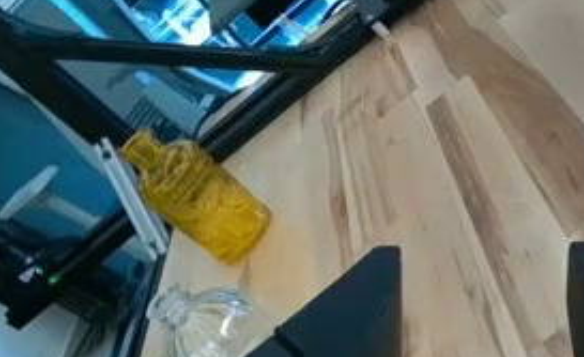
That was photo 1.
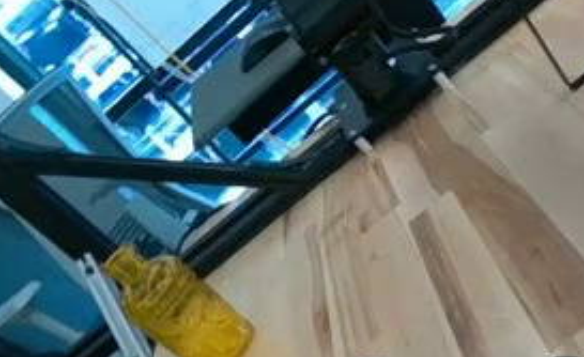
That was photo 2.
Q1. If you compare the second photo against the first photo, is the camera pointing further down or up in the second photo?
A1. up

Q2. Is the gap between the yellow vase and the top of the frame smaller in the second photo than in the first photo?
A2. no

